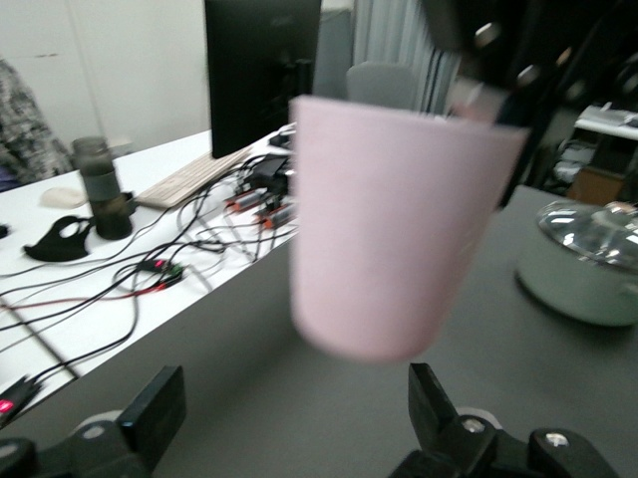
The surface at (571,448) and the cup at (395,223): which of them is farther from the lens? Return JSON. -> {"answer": "cup at (395,223)"}
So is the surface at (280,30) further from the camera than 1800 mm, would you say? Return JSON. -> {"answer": false}
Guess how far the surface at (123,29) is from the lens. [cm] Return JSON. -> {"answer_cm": 202.8}
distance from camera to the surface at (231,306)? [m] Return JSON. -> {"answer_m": 0.690}
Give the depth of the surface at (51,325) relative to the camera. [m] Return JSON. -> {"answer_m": 0.640}
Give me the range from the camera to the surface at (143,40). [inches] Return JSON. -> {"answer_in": 83.7}
